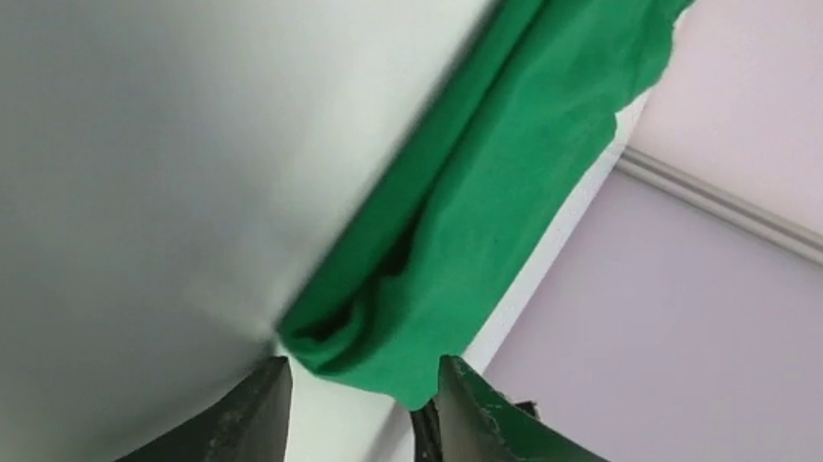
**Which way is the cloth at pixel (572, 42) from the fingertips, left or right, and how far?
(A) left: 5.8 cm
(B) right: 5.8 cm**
(B) right: 5.8 cm

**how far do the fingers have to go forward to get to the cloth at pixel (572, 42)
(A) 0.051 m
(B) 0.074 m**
(B) 0.074 m

